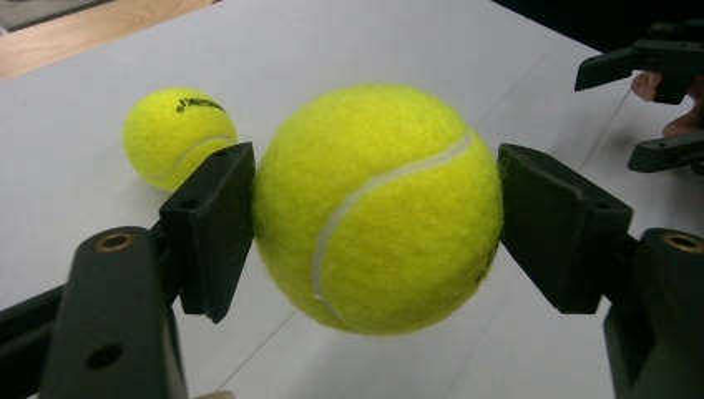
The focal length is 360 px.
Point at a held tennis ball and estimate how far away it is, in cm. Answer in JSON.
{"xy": [377, 206], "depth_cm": 7.9}
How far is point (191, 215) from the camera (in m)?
0.07
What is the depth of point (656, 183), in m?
0.31
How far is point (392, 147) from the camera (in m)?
0.08
